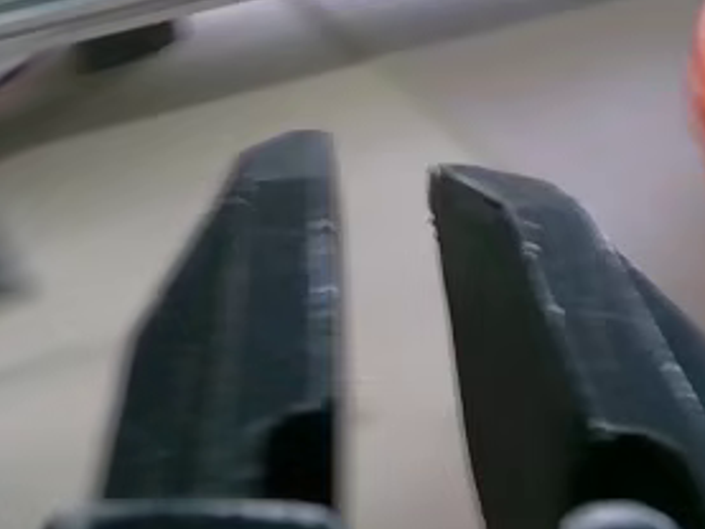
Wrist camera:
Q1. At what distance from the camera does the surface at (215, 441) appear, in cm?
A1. 7.2 cm

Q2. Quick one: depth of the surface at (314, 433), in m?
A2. 0.074 m

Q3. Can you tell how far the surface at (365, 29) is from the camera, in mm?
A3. 493 mm

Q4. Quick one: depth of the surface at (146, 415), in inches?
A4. 2.9 in

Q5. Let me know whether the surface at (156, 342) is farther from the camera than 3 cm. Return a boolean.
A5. True

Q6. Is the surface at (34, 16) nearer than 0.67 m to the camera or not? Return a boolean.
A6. True

